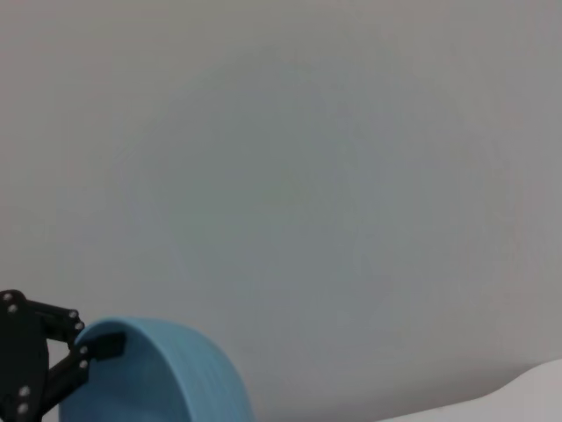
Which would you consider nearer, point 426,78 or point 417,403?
point 426,78

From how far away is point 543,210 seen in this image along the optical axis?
384mm

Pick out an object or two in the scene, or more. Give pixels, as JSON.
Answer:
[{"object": "bowl", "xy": [159, 374]}]

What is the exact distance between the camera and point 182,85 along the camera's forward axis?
1.404 ft

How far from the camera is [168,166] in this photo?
1.515 feet

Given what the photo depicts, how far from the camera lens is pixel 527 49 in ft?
1.132

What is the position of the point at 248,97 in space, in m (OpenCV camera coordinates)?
(-0.030, -0.090, 0.415)

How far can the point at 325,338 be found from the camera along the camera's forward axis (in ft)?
1.593

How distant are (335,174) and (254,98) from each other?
0.283 ft

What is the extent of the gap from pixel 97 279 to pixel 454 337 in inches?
13.73

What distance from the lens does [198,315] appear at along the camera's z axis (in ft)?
1.709

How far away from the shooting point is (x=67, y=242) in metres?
0.533

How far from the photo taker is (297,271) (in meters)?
0.466

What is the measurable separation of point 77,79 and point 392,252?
30.2 cm

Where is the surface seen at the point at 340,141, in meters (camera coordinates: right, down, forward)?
(0.041, -0.054, 0.407)

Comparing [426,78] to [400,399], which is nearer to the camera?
[426,78]

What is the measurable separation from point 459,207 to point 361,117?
3.93 inches
